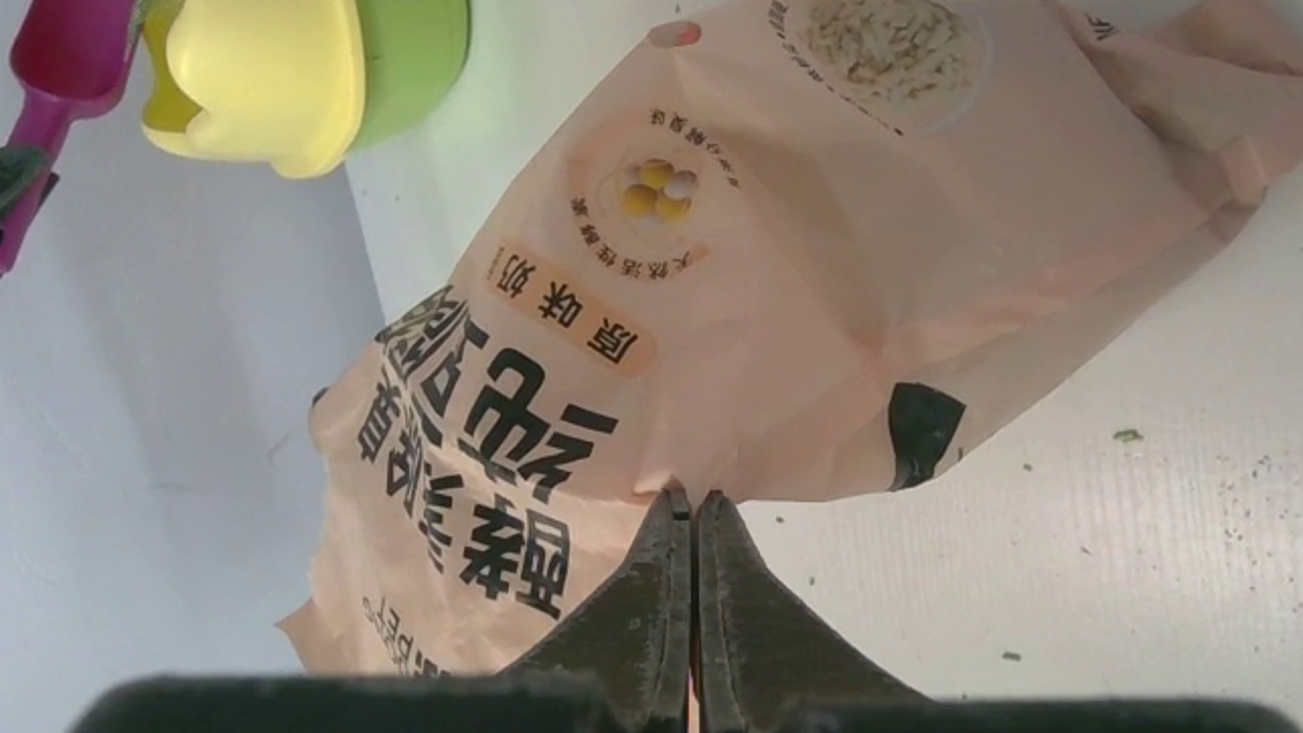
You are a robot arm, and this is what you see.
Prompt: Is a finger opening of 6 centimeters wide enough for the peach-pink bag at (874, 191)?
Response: no

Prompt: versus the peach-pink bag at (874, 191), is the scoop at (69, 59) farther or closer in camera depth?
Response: farther

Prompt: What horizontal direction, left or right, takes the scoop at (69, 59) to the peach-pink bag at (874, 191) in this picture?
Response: right

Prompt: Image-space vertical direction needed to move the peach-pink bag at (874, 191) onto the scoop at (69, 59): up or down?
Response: up

